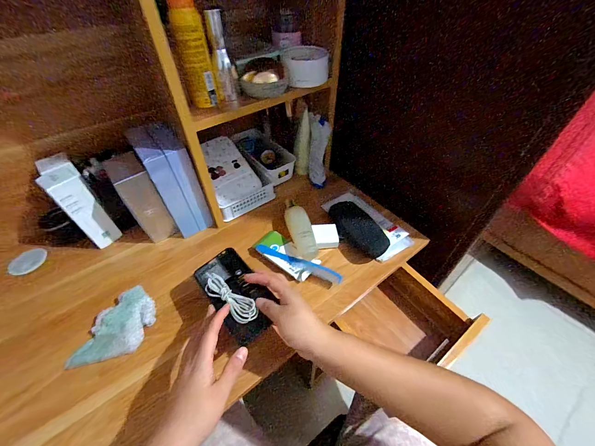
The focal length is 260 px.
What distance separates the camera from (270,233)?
567 mm

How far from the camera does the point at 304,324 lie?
1.145ft

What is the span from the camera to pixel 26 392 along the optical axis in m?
0.38

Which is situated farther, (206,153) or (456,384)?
(206,153)

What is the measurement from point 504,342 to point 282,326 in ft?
4.96

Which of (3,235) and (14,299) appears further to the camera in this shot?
(3,235)

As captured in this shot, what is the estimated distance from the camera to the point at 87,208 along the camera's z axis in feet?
1.64

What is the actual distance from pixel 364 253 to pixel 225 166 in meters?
0.37

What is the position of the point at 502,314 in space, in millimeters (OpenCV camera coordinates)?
(1023, 456, 1305)

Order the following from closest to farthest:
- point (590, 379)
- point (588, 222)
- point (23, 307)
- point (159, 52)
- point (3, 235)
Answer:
point (159, 52) < point (23, 307) < point (3, 235) < point (588, 222) < point (590, 379)

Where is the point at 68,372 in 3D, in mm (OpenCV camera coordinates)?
(-350, 228, 400)

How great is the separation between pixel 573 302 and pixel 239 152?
141.5 cm

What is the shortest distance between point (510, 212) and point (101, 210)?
1.42 meters

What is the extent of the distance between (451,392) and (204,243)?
49.5 centimetres

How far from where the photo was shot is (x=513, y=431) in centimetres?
28.4

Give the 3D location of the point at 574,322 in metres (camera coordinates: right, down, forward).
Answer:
(1.163, 0.419, 1.101)

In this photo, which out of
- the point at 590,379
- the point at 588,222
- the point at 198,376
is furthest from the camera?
the point at 590,379

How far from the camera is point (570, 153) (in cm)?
102.2

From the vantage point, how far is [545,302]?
44.85 inches

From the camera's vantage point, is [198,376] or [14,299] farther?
[14,299]

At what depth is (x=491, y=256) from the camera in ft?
4.15

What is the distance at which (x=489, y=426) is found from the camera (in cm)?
29.2

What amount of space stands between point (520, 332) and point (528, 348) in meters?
0.07
